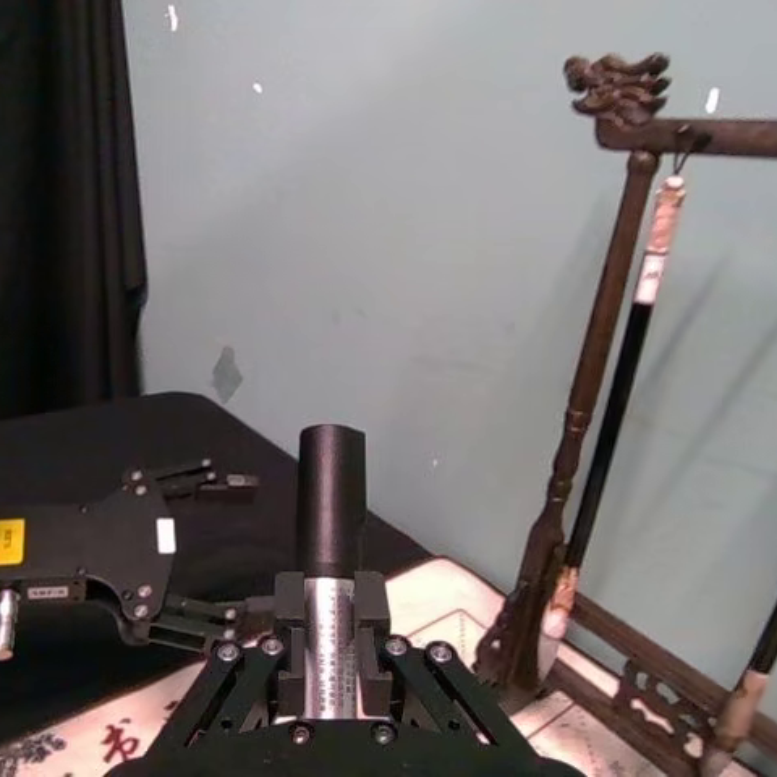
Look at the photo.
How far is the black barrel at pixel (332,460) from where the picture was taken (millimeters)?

It's 174 mm away.

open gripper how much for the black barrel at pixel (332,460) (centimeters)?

About 1.8 cm.

